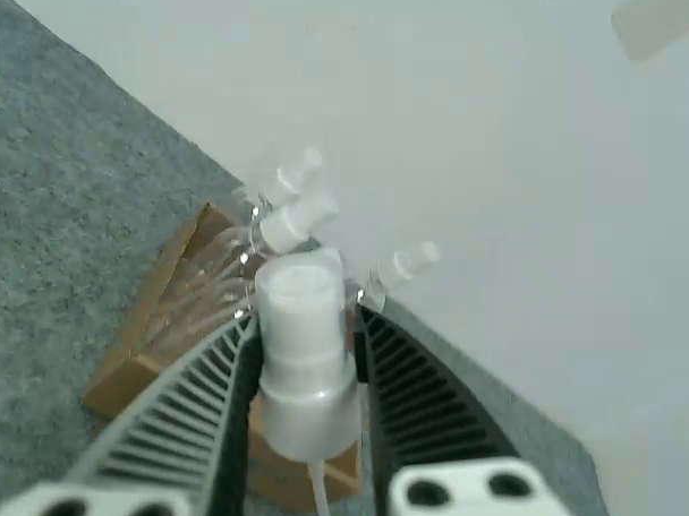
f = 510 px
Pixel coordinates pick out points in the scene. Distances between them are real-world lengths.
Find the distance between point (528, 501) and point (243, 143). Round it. Around 0.46m.
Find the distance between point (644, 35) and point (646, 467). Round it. Around 0.60m.
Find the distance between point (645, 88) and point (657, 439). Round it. Around 0.50m.
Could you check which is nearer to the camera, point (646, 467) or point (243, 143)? Point (243, 143).
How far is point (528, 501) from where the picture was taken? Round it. Around 0.07m.
